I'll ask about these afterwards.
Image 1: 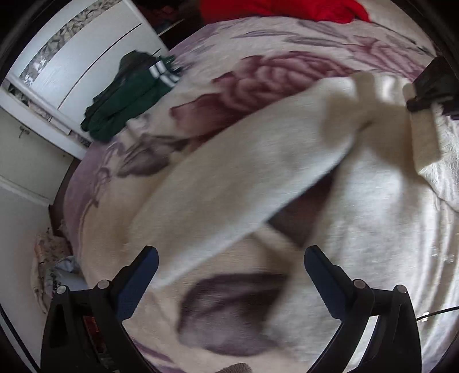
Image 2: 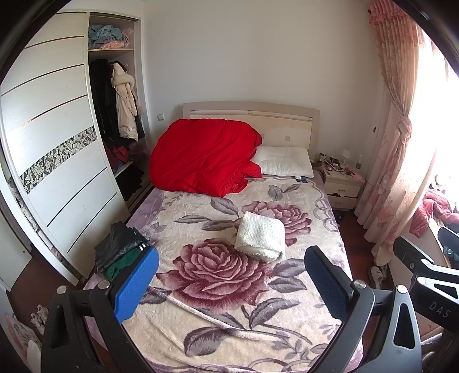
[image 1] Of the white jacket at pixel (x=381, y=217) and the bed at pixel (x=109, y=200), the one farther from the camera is the bed.
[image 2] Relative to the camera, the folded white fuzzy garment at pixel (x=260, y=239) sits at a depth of seven hundred thirty-five millimetres.
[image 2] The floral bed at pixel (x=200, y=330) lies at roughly four hundred fifty millimetres from the camera.
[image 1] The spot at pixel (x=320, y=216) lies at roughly one hundred sixty-eight millimetres from the camera.
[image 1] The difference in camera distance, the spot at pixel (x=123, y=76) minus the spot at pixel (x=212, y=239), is one hundred fifty-three millimetres.
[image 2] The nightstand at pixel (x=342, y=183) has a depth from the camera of one thousand four hundred sixty-nine millimetres.
